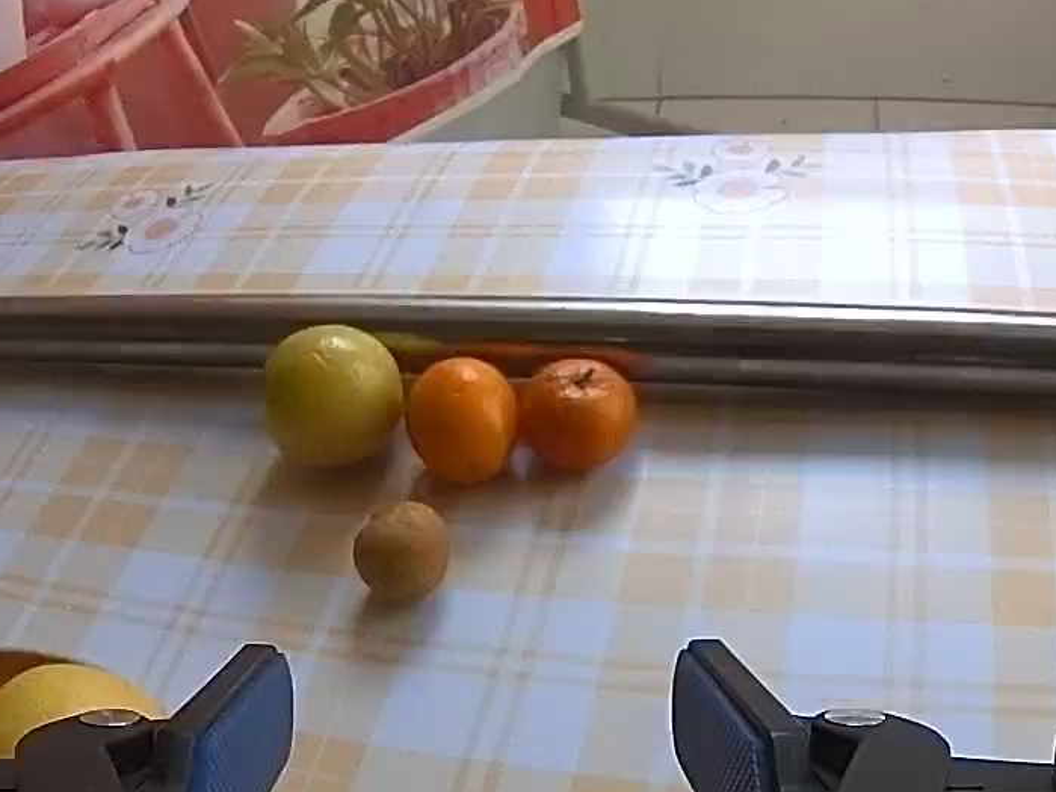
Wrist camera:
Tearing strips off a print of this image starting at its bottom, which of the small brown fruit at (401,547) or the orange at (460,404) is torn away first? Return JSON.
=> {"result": "the small brown fruit"}
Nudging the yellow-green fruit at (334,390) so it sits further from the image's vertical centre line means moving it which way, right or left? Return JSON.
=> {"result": "left"}
